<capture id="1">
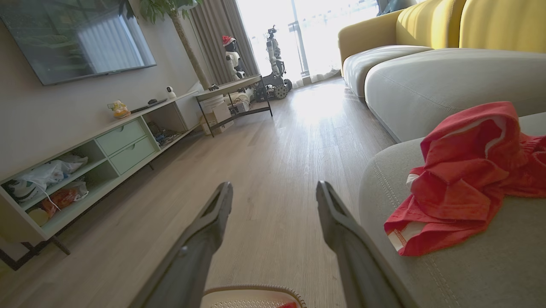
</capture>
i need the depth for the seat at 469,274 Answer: 0.21 metres
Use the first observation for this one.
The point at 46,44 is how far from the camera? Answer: 1.47 metres
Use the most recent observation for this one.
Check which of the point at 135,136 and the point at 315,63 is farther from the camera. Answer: the point at 315,63
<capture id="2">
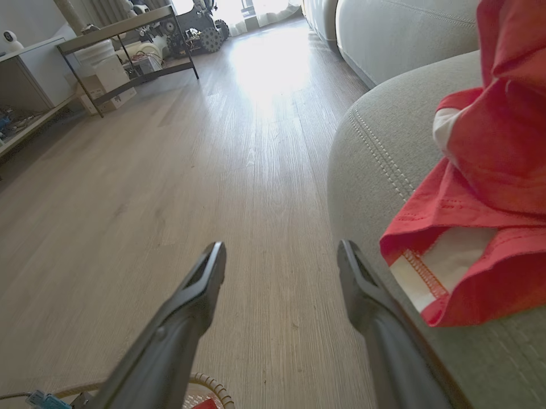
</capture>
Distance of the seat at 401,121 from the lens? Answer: 0.24 metres
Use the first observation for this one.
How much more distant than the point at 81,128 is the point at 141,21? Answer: 0.80 metres
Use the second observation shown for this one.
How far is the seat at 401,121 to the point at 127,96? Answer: 2.32 metres
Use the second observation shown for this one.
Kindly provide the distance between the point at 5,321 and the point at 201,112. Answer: 1.11 metres
